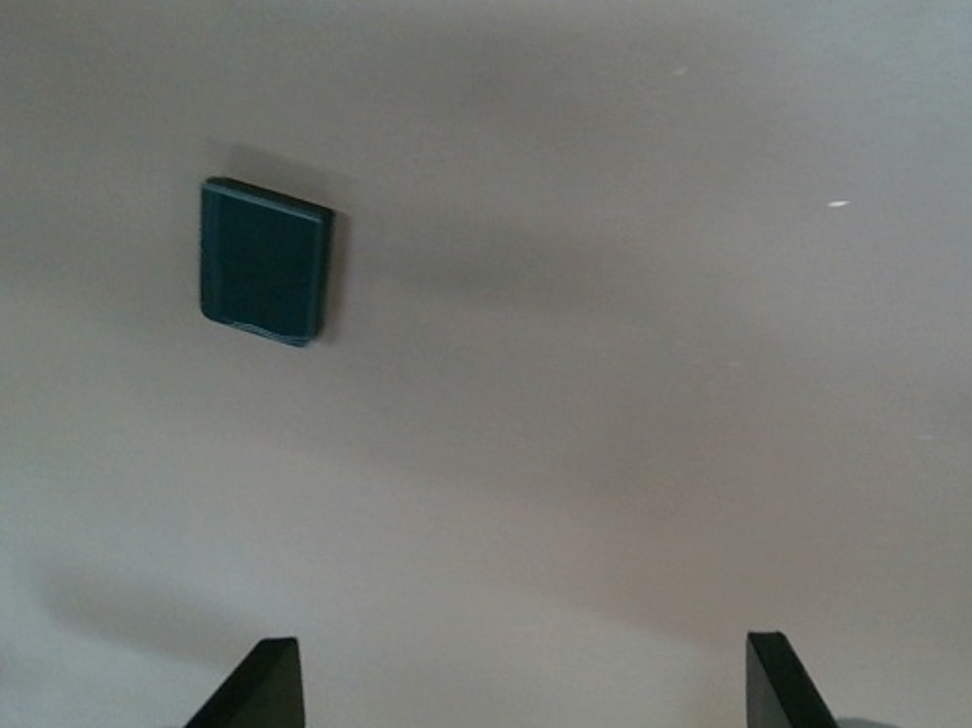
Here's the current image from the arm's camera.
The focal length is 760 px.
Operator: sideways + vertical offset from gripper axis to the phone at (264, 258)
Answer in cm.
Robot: Left by 16.0 centimetres / up by 9.4 centimetres.
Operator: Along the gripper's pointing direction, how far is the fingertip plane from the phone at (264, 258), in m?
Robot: Around 0.271 metres.
